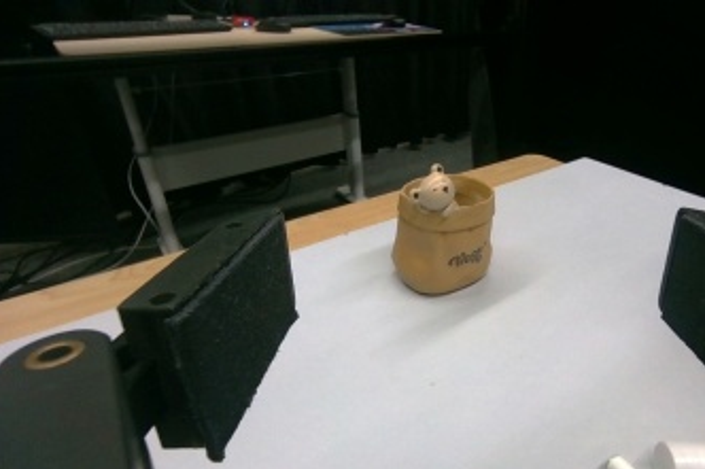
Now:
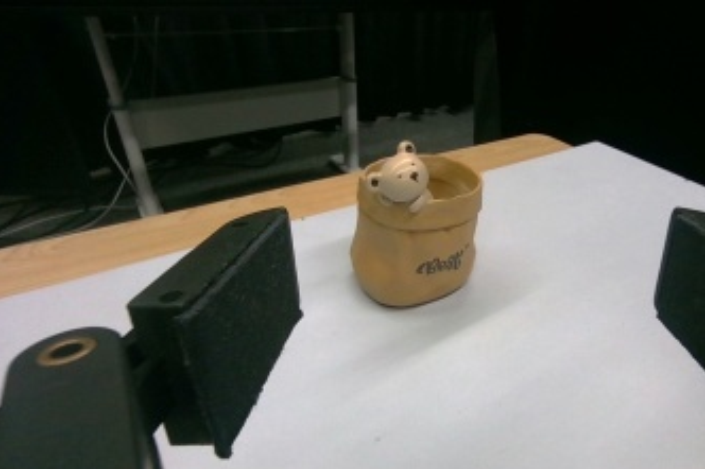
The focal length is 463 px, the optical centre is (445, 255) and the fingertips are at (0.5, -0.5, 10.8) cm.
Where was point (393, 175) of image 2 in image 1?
[429, 189]
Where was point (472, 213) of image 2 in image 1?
[488, 216]
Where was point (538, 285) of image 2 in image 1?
[543, 273]
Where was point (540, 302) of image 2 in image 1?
[546, 285]
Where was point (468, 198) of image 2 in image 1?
[485, 204]
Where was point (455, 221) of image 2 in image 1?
[476, 223]
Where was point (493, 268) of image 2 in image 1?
[505, 262]
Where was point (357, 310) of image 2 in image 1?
[400, 300]
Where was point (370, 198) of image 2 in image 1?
[410, 208]
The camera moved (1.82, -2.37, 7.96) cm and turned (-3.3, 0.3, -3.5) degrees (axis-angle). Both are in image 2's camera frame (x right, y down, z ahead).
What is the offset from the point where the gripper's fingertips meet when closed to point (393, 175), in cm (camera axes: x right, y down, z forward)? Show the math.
Match in image 1: (429, 189)
Lens distortion: small
With the camera's turn undone = (429, 189) rotated by (3.3, -0.3, 3.5) degrees = (431, 161)
Shift in x = 431 - 393 = 38 px
Pixels from centre = 431 - 445 = -14 px
Depth = (focal length * move right - pixels from centre * move ahead) / shift = (463 * 1.82 - (-14) * 7.96) / 38 = (842.66 - (-111.44)) / 38 = 954.1 / 38 = 25.1 cm
Right of the camera = (x - centre x) * depth / focal length = (393 - 445) * 25.1 / 463 = -2.8 cm
Down from the camera = (y - centre y) * depth / focal length = (175 - 255) * 25.1 / 463 = -4.3 cm
From the fingertips = (right, down, depth) - fingertips = (-2.8, -4.3, 25.1) - (0.5, -0.5, 10.8) = (-3.3, -3.8, 14.3) cm
Between the fingers? no
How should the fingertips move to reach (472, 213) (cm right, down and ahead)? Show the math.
Match in image 1: (488, 216)
Lens distortion: small
With the camera's turn undone = (488, 216) rotated by (3.3, -0.3, 3.5) degrees = (489, 192)
Shift in y = 192 - 213 = -21 px
Pixels from centre = 192 - 255 = -63 px
Depth = (focal length * move down - pixels from centre * move ahead) / shift = (463 * (-2.37) - (-63) * 7.96) / (-21) = (-1097.31 - (-501.48)) / (-21) = -595.83 / (-21) = 28.4 cm
Right of the camera = (x - centre x) * depth / focal length = (472 - 445) * 28.4 / 463 = 1.7 cm
Down from the camera = (y - centre y) * depth / focal length = (213 - 255) * 28.4 / 463 = -2.6 cm
From the fingertips = (right, down, depth) - fingertips = (1.7, -2.6, 28.4) - (0.5, -0.5, 10.8) = (1.2, -2.1, 17.6) cm
Between the fingers? no
